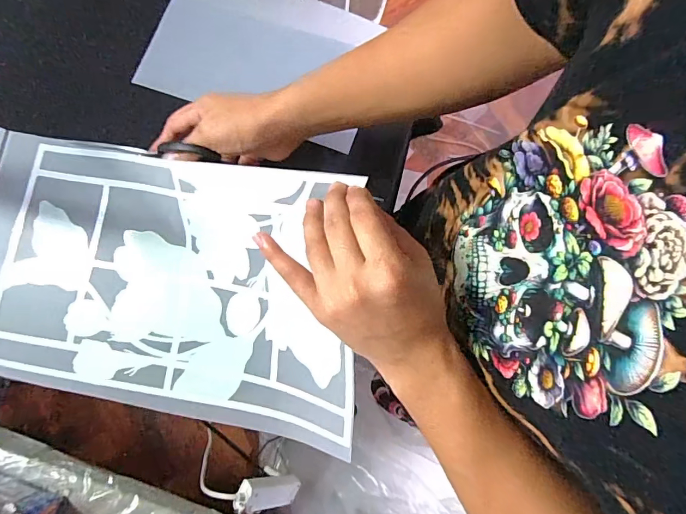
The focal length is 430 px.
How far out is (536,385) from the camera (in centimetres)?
24.8

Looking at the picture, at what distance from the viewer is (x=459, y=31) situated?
0.331 metres

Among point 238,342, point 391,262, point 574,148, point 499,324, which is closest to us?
point 574,148

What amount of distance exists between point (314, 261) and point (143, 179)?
23.9cm

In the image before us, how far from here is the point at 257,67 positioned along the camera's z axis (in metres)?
0.488

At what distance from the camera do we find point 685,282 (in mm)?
177

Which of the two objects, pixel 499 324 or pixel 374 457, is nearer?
pixel 499 324

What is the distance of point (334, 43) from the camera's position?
1.622 ft

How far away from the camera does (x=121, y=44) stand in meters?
0.528

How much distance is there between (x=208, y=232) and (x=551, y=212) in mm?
289

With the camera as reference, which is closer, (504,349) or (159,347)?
(504,349)

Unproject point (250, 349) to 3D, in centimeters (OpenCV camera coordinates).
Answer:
(-9.0, 9.0, 41.0)

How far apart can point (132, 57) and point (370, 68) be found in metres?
0.367

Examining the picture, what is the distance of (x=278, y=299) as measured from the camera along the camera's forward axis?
1.277ft

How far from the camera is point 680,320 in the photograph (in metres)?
0.174

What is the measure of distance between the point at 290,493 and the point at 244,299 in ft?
1.406

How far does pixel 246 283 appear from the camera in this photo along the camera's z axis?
40.0 cm

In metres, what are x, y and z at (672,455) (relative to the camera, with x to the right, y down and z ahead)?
(0.128, 0.078, 0.175)

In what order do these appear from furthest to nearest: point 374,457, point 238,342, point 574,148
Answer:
point 374,457 → point 238,342 → point 574,148

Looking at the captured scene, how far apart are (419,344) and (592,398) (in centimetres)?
9.9

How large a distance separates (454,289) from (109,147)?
37.1cm

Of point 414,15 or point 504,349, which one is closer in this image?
point 504,349

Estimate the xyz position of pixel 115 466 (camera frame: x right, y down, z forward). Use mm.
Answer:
(-436, 402, 793)
